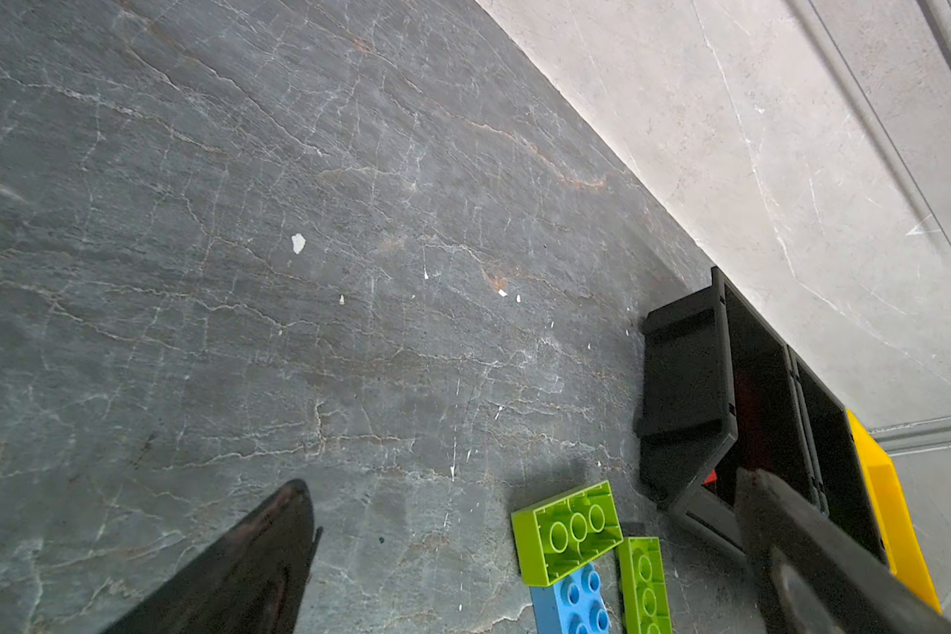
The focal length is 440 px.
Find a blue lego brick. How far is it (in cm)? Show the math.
Position in the image: (574, 621)
Endpoints: (537, 631), (609, 616)
Span in pixels = √((609 − 537)² + (631 − 616)²) = 74 px
Real span ≈ 3.8 cm
Distance from the camera = focal length × real span / span in pixels = 440 × 3.8 / 74 = 22.6 cm
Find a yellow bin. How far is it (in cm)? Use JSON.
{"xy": [907, 564], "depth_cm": 44.5}
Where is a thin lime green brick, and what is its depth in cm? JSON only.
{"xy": [564, 529], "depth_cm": 23.2}
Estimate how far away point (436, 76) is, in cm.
34.9
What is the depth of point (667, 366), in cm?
35.8
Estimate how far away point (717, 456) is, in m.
0.28
